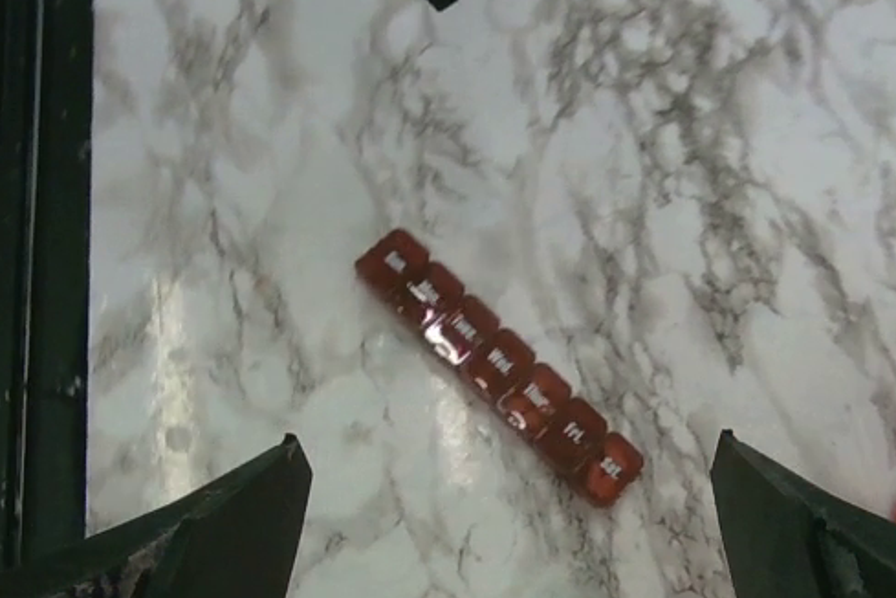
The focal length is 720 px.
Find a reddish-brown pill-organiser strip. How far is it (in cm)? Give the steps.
Location: (594, 457)
Opposite edges: (375, 246), (625, 489)
Apparent size = sqrt((625 - 375)^2 + (489 - 246)^2) = 349 px
Physical size: about 19.8 cm
Distance = focal length * physical size / apparent size = 720 * 19.8 / 349 = 40.8 cm
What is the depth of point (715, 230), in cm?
49.0
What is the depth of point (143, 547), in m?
0.092
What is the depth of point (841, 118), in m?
0.540
